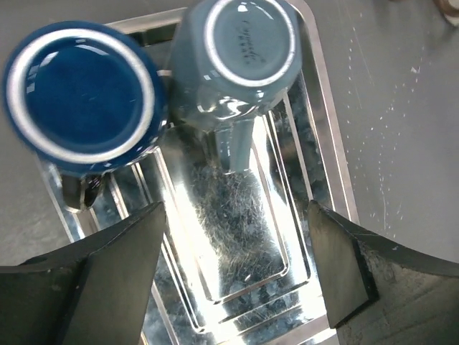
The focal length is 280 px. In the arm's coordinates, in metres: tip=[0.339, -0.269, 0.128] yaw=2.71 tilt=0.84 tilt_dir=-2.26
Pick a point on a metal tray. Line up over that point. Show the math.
Metal tray: at (237, 282)
Where the gripper would land: (203, 186)
Gap right in the picture ~ 0.032 m
Gap up in the picture ~ -0.096 m
Picture right, in the arm's axes = (cos(yaw), sin(yaw)) = (cos(2.71), sin(2.71)) = (-0.908, 0.418)
Picture up, in the arm's axes = (-sin(yaw), cos(yaw)) = (-0.418, -0.908)
Move = gap right * picture right + gap up * picture up = 0.032 * (-0.908, 0.418) + (-0.096) * (-0.418, -0.908) = (0.011, 0.101) m
Target = tip + move = (0.339, -0.269) + (0.011, 0.101) = (0.350, -0.168) m
Length of the move = sqrt(0.011**2 + 0.101**2) = 0.102 m
Already lined up (within 0.02 m)? 0.102 >= 0.02, so no
